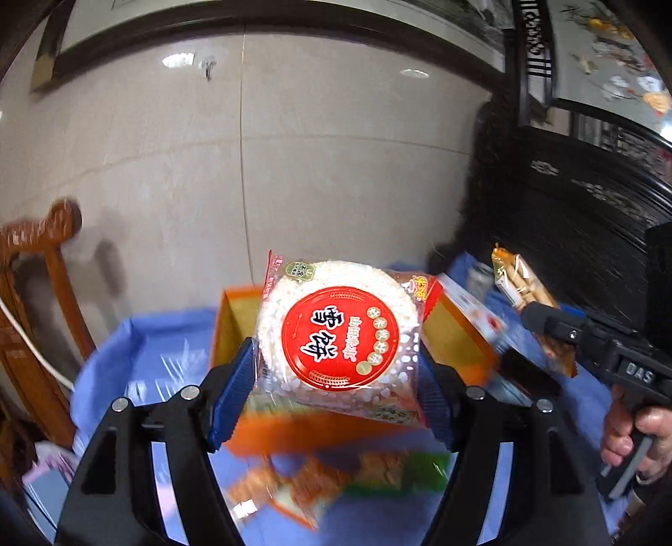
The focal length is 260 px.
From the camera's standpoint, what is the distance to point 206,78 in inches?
11.11

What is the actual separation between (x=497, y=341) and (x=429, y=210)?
0.341 metres

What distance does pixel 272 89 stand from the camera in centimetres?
33.2

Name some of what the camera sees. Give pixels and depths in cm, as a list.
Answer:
- round rice cracker pack (338,336): 10.6 cm
- orange box (454,340): 35.2 cm

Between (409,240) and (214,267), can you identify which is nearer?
(214,267)

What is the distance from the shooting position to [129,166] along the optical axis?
302mm

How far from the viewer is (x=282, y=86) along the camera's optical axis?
13.18 inches

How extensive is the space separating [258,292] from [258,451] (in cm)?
22.6

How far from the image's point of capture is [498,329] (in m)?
0.354

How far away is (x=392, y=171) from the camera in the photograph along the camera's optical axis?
485 mm

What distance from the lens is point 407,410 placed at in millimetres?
96

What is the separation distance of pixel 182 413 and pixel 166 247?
43.2 centimetres

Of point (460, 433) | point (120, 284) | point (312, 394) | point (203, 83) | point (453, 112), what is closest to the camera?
point (460, 433)

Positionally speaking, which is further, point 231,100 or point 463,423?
point 231,100

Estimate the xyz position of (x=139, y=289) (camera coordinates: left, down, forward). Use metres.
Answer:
(0.382, 0.025, 0.409)

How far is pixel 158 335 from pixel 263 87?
0.480 metres

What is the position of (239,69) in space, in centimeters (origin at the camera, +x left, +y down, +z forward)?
(14.9, -33.0, 29.3)

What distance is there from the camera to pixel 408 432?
294 mm
